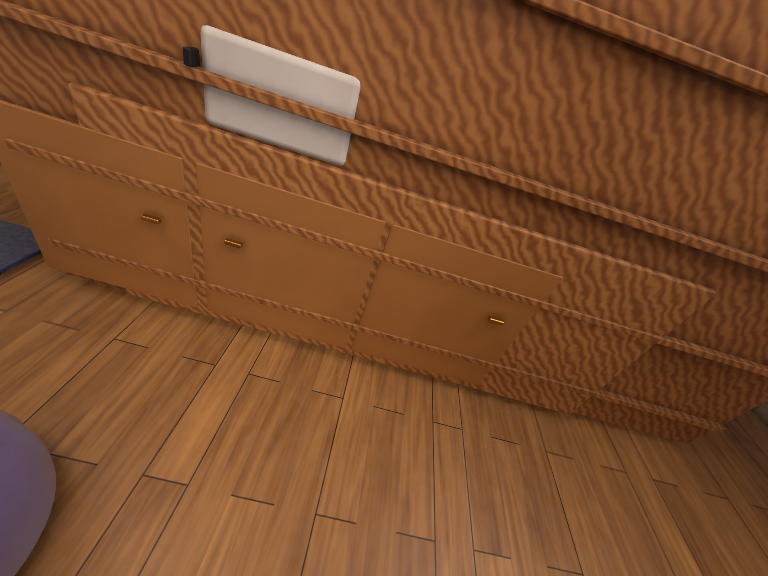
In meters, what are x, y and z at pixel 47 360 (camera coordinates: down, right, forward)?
(0.250, -1.162, 1.100)

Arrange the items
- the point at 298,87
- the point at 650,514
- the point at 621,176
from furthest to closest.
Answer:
the point at 650,514 > the point at 621,176 > the point at 298,87

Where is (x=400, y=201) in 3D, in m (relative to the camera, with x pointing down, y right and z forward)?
(-0.262, 0.050, 0.966)

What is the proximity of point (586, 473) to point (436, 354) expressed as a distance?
2.671 ft

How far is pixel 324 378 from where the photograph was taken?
1.349 m

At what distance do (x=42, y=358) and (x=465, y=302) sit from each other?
1.491 meters

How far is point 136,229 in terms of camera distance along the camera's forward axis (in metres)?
1.125

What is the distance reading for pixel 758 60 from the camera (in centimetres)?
70.7

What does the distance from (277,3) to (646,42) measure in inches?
32.36

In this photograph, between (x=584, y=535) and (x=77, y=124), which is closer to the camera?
(x=77, y=124)

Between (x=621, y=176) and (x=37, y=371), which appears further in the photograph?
(x=37, y=371)

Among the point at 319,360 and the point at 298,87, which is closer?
the point at 298,87

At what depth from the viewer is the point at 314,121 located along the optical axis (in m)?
0.867

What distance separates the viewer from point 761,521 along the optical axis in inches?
55.67

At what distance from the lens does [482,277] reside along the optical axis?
109.3 cm

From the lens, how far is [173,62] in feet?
2.630

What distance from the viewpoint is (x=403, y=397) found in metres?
1.387

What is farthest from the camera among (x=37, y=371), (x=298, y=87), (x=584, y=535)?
(x=584, y=535)

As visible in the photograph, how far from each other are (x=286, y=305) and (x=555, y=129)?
105.6 centimetres

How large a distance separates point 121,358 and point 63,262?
47.2cm

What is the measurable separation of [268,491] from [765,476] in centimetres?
242.0

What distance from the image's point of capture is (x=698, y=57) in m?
0.692

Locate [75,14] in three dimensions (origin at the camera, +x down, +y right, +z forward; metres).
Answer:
(-0.676, -0.763, 0.788)
